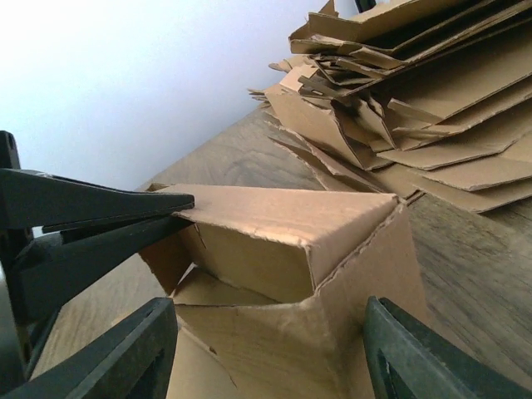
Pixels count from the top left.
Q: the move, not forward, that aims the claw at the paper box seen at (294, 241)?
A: Right by 0.7 centimeters; up by 2.4 centimeters.
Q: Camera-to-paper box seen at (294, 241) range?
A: About 8.8 centimeters.
